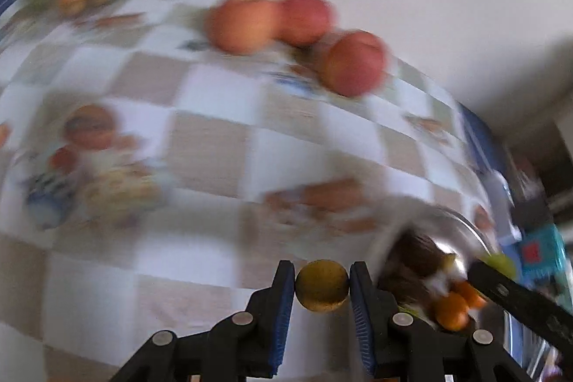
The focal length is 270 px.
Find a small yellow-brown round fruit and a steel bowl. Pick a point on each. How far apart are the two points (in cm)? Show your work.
Small yellow-brown round fruit: pixel (322, 291), depth ≈ 11.3 cm
Steel bowl: pixel (464, 225), depth ≈ 25.8 cm
Difference in the image plane ≈ 15.7 cm
Depth difference = 25.8 − 11.3 = 14.5 cm
Distance = √(difference in the image plane² + depth difference²) = √(15.7² + 14.5²) = 21.4 cm
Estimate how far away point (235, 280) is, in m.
0.162
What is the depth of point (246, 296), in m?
0.161
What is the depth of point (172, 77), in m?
0.186
